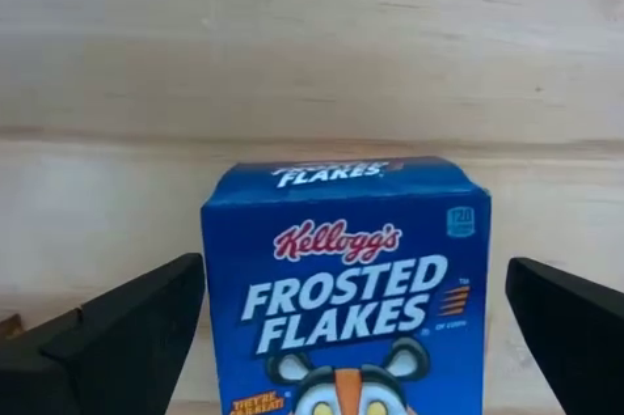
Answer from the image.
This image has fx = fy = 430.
**Question:** Where do I need to move, side to side and up and down, to be pointing at the box @ (348,240)? (in cm)
**Answer:** 0.3 centimeters to the left, 0.9 centimeters up

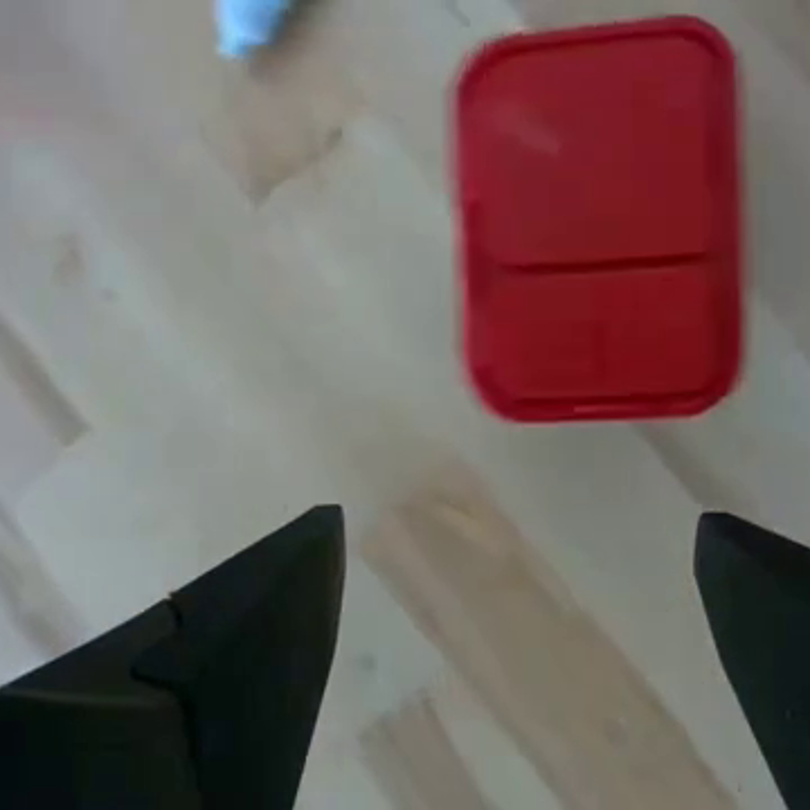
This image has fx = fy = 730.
**Question:** Where do I need to move, side to side and up and down, to be pointing at the red lid @ (597,147)? (in cm)
**Answer:** 1.3 centimeters to the right, 5.5 centimeters up

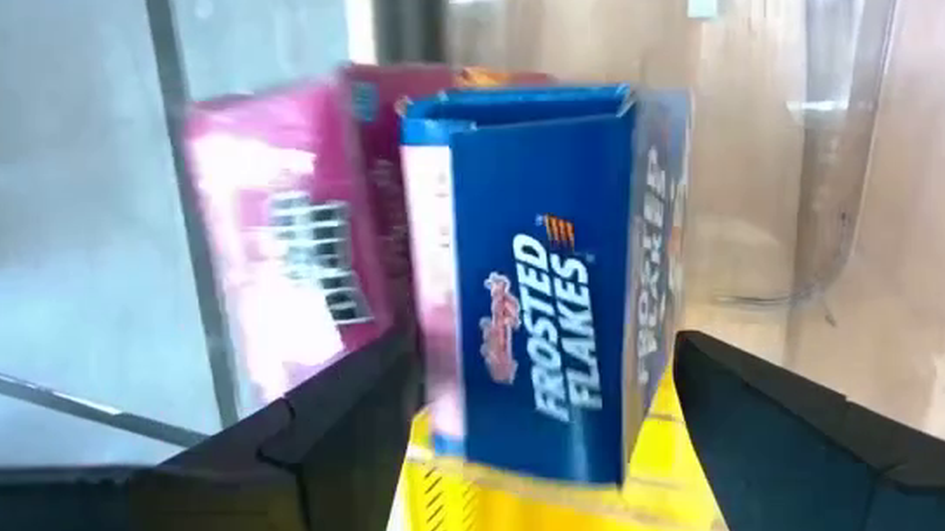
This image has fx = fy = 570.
**Question:** Where do I need to move, side to side and up and down, to be pointing at the box @ (543,168)? (in cm)
**Answer:** 0.3 centimeters to the left, 3.8 centimeters up

